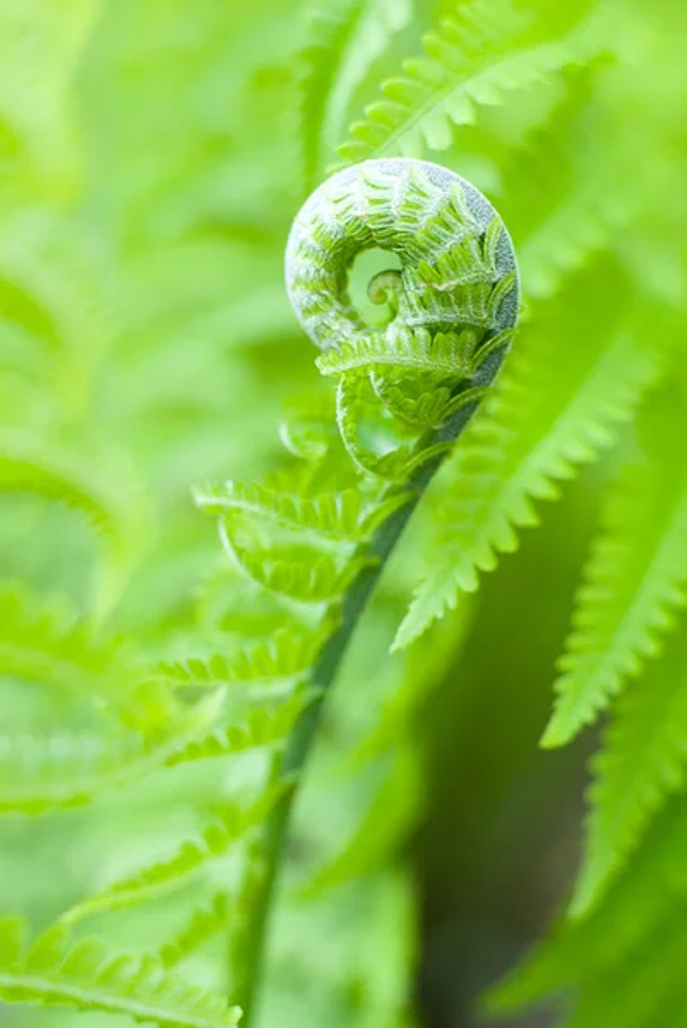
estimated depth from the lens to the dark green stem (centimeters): 26
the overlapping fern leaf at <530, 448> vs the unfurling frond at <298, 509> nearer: unfurling frond
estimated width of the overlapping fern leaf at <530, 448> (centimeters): 2
